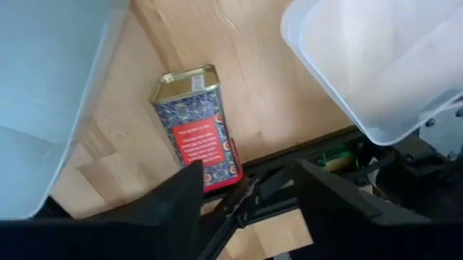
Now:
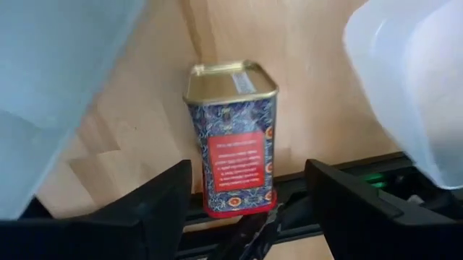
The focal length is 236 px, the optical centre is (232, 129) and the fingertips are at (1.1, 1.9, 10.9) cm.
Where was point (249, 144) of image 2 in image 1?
[204, 128]
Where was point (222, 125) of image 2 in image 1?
[180, 116]
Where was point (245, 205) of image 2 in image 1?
[215, 179]
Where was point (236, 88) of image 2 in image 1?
[191, 87]
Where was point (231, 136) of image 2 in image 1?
[189, 124]
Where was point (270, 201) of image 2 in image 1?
[236, 174]
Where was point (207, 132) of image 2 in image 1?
[170, 124]
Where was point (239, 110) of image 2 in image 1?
[191, 103]
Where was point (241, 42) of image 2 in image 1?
[199, 51]
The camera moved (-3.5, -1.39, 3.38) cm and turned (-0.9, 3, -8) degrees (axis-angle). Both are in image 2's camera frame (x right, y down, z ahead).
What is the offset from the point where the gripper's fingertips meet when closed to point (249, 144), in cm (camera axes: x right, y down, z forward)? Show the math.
Match in image 1: (204, 128)
Lens distortion: small
Corrected for the turn = (204, 128) rotated by (0.9, -3, 8) degrees = (192, 119)
Disparity in x = 192 − 249 = -57 px
Pixels from centre = 192 − 232 = -40 px
Depth = (focal length × move right − pixels from centre × move ahead) ÷ disparity = (236 × (-3.5) − (-40) × 3.38) ÷ (-57) = (-826 − (-135.2)) ÷ (-57) = -690.8 ÷ (-57) = 12.1 cm
Right of the camera = (x − centre x) × depth ÷ focal length = (249 − 232) × 12.1 ÷ 236 = 0.9 cm
Down from the camera = (y − centre y) × depth ÷ focal length = (144 − 129) × 12.1 ÷ 236 = 0.8 cm
From the fingertips = (right, down, depth) − fingertips = (0.9, 0.8, 12.1) − (1.1, 1.9, 10.9) = (-0.2, -1.1, 1.2) cm
Between the fingers? maybe
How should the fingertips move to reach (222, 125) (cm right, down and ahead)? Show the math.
Match in image 1: (180, 116)
Lens distortion: small
Corrected for the turn = (180, 116) rotated by (0.9, -3, 8) degrees = (169, 104)
Disparity in x = 169 − 222 = -53 px
Pixels from centre = 169 − 232 = -63 px
Depth = (focal length × move right − pixels from centre × move ahead) ÷ disparity = (236 × (-3.5) − (-63) × 3.38) ÷ (-53) = (-826 − (-212.94)) ÷ (-53) = -613.06 ÷ (-53) = 11.6 cm
Right of the camera = (x − centre x) × depth ÷ focal length = (222 − 232) × 11.6 ÷ 236 = -0.5 cm
Down from the camera = (y − centre y) × depth ÷ focal length = (125 − 129) × 11.6 ÷ 236 = -0.2 cm
From the fingertips = (right, down, depth) − fingertips = (-0.5, -0.2, 11.6) − (1.1, 1.9, 10.9) = (-1.6, -2.1, 0.7) cm
Between the fingers? maybe
